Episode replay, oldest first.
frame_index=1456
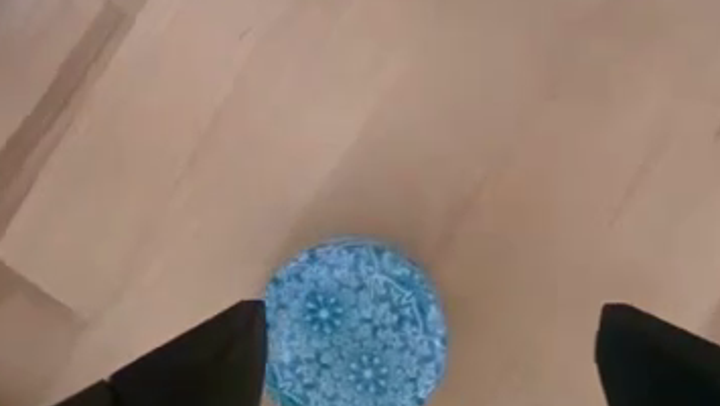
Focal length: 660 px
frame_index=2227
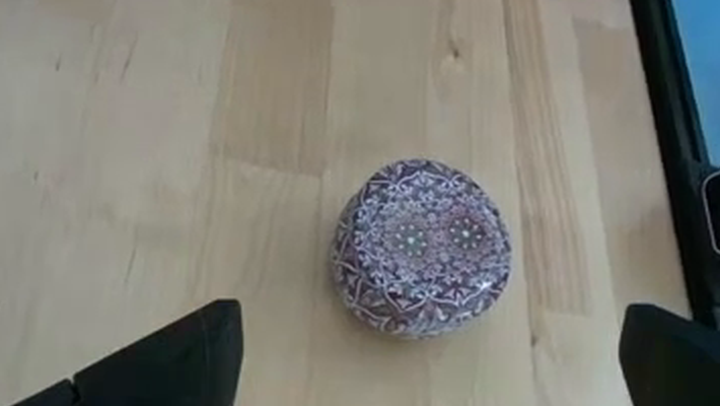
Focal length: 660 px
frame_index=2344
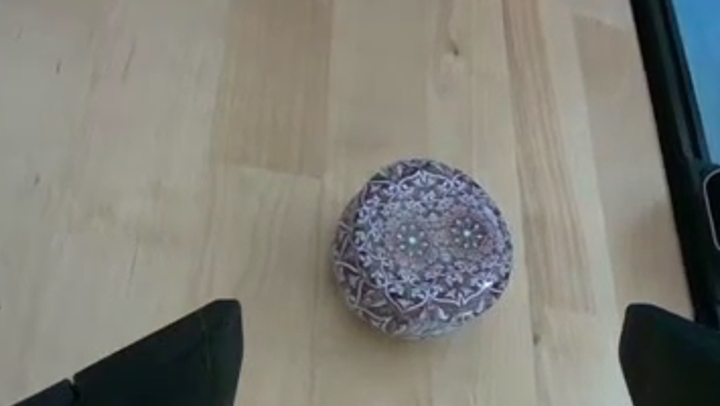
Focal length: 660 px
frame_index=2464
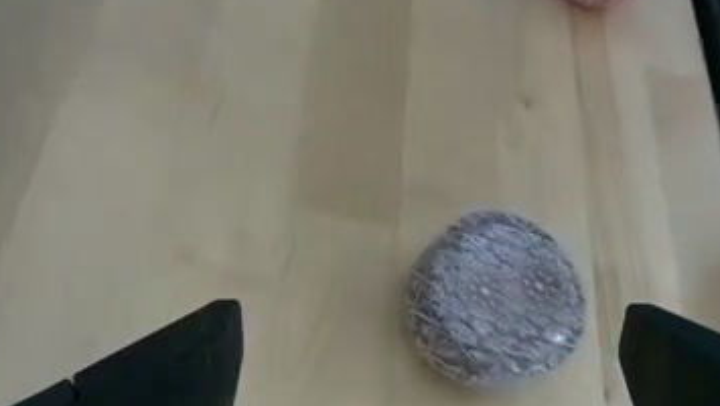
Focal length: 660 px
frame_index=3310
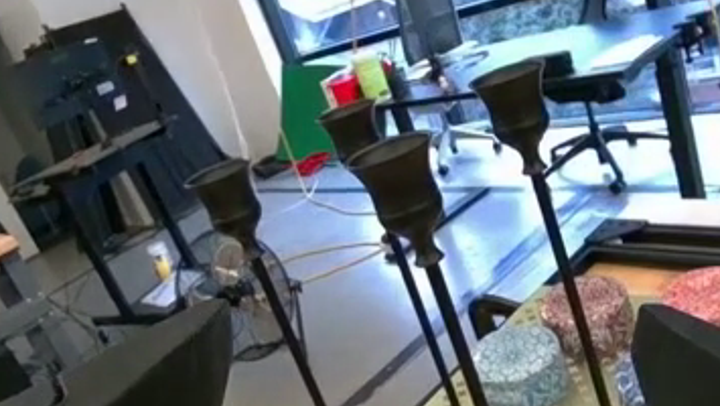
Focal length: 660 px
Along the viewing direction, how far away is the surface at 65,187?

334.4 centimeters

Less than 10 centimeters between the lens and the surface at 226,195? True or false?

False

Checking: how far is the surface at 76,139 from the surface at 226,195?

337.4 centimeters

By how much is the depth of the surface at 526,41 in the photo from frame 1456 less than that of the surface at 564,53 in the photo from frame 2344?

12.7 centimeters

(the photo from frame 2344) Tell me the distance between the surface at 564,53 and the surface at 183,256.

24.0 centimeters

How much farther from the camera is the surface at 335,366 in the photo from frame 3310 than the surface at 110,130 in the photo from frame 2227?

229.8 centimeters

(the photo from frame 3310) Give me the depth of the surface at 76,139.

335.9 centimeters

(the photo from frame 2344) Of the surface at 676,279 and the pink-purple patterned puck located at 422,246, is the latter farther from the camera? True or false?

False

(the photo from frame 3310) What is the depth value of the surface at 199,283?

310.4 centimeters

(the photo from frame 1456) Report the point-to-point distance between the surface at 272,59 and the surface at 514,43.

8.9 centimeters

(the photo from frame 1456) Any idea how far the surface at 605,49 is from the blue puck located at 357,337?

13.5 centimeters

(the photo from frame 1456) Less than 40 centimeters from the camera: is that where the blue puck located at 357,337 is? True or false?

True

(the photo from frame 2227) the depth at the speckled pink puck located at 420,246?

23.2 centimeters

